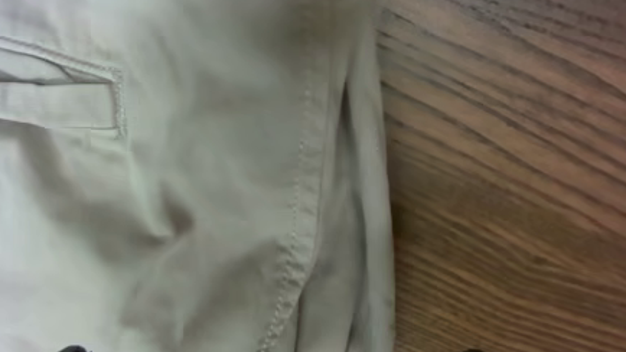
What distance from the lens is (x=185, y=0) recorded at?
0.16 metres

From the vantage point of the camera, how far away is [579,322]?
202mm

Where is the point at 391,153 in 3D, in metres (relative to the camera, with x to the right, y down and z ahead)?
(0.030, -0.008, 0.186)

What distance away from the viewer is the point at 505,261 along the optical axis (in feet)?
0.64

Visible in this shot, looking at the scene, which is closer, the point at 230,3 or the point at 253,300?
the point at 230,3

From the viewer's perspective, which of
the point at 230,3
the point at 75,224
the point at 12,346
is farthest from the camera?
the point at 12,346

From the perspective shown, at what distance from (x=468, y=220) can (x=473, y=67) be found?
5.9 cm

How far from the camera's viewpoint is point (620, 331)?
0.662 feet

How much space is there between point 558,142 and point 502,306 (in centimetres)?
7.1

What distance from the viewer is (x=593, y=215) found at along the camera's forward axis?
18.9cm

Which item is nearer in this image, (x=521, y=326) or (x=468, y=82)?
(x=468, y=82)

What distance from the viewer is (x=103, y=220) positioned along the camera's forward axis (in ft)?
0.62

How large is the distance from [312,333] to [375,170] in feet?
0.24

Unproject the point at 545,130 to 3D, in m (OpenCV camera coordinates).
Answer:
(0.085, -0.016, 0.181)

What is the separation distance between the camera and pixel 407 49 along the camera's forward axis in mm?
175

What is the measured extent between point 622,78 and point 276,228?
134mm

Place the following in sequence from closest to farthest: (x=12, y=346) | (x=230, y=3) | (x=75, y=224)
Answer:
(x=230, y=3) < (x=75, y=224) < (x=12, y=346)

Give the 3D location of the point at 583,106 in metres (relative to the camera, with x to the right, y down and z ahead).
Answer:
(0.096, -0.025, 0.178)

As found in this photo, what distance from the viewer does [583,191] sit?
0.611 feet

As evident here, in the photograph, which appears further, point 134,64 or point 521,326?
point 521,326

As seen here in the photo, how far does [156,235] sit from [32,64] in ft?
0.27

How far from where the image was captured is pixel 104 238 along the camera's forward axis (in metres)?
0.19

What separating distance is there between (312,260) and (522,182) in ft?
0.28
